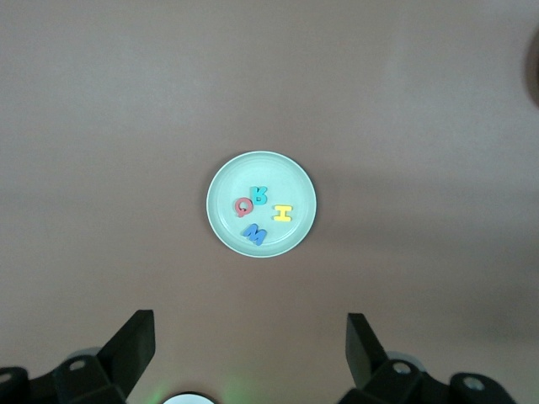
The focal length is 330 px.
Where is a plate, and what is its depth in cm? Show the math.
Location: (261, 202)
Edges: (206, 204), (316, 204)
Span in the image = 316 - 206 = 110 px
Physical span ≈ 20.1 cm
Distance = focal length × physical span / span in the image = 330 × 20.1 / 110 = 60.3 cm
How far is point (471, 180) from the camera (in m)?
0.635
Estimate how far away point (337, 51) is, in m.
0.571
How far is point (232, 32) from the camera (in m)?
0.556
